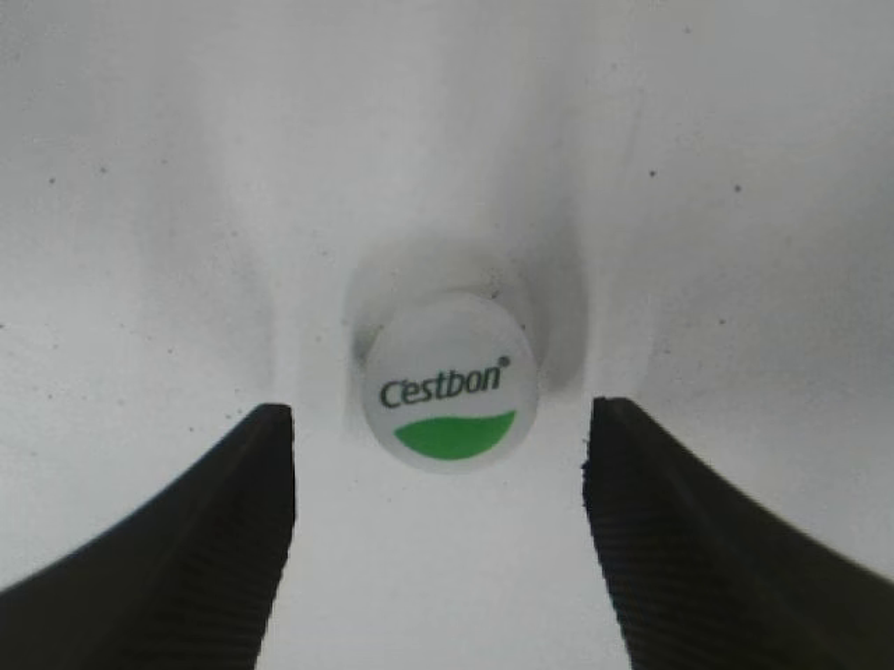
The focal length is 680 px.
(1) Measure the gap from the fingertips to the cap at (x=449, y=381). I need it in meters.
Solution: Approximately 0.015 m
